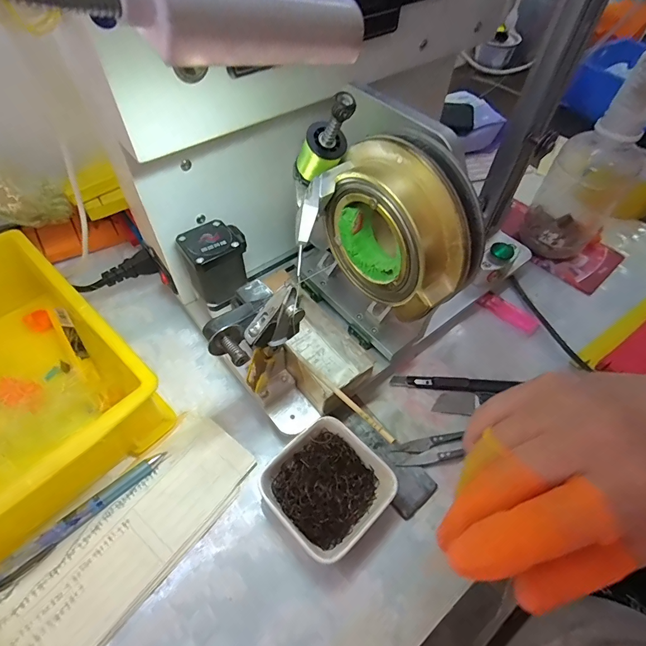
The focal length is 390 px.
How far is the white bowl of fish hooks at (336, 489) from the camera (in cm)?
29.1
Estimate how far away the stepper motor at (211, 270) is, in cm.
33.5
